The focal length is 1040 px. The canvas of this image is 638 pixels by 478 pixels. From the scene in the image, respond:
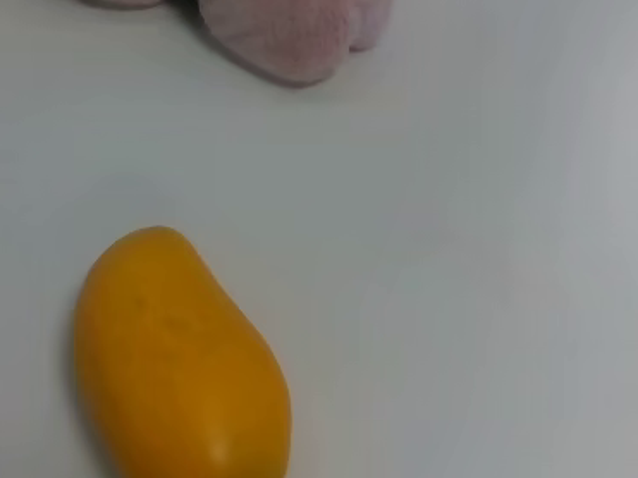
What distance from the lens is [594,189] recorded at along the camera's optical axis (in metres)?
0.445

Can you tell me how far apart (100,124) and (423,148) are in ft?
0.467

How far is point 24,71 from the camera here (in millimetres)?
475

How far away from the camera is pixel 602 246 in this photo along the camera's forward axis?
16.87 inches

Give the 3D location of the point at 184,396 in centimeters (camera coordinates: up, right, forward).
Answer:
(-4.9, -4.2, 32.9)

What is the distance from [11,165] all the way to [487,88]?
0.214 m

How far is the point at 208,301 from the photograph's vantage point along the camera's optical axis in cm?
35.9

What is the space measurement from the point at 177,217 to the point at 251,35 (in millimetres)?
91

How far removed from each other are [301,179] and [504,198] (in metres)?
0.086

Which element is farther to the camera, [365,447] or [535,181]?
[535,181]

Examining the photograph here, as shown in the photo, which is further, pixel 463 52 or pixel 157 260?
pixel 463 52

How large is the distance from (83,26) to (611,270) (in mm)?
264

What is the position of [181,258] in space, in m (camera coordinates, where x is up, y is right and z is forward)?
(-0.007, -0.049, 0.371)

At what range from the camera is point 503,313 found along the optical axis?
0.410m

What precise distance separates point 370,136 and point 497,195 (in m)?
0.061

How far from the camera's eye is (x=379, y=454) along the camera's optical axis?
375 millimetres

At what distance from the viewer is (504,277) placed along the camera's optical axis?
0.419 metres

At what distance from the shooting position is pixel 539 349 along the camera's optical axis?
15.79 inches

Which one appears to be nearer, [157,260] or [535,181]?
[157,260]

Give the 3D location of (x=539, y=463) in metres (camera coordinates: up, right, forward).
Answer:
(-0.078, 0.077, 0.375)

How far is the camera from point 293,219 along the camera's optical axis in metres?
0.432
